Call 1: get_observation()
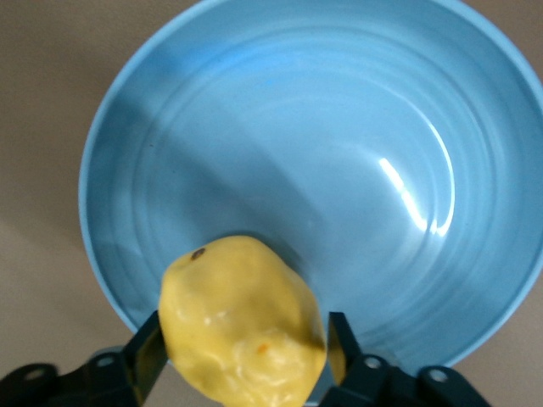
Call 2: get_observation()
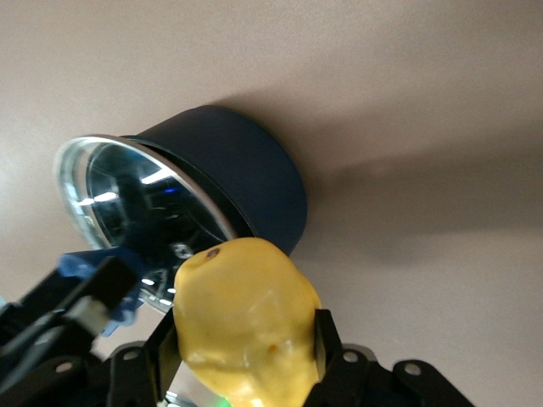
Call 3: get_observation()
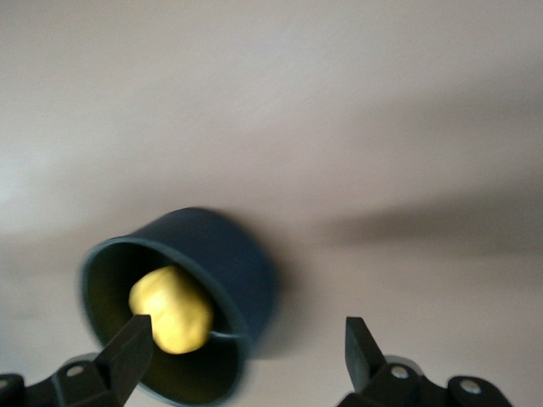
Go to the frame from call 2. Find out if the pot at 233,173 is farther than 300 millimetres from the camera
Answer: no
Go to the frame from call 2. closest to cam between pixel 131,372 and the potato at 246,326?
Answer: That's pixel 131,372.
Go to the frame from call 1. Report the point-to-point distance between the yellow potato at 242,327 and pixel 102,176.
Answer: I'd say 87 millimetres.
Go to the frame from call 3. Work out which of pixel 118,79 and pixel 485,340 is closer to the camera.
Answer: Pixel 485,340.
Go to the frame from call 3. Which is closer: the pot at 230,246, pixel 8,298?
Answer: The pot at 230,246 sits closer.
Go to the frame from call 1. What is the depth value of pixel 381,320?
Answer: Around 177 millimetres.
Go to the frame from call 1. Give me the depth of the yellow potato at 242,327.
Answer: About 128 millimetres.
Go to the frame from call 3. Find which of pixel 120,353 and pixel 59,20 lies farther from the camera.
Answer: It would be pixel 59,20.
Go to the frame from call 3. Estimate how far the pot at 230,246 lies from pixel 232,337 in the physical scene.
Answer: 116 millimetres
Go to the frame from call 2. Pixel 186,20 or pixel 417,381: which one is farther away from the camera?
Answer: I think pixel 186,20.
